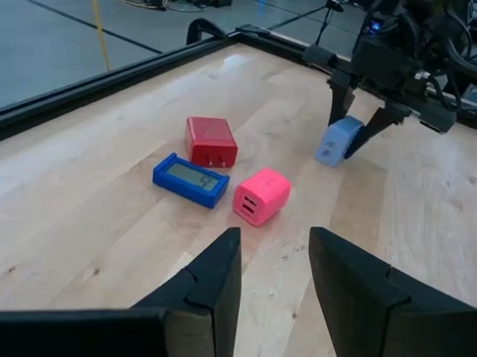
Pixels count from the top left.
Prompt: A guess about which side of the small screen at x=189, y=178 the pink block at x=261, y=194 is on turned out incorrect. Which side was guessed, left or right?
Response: left

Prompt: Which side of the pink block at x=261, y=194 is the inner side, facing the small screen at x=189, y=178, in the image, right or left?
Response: left

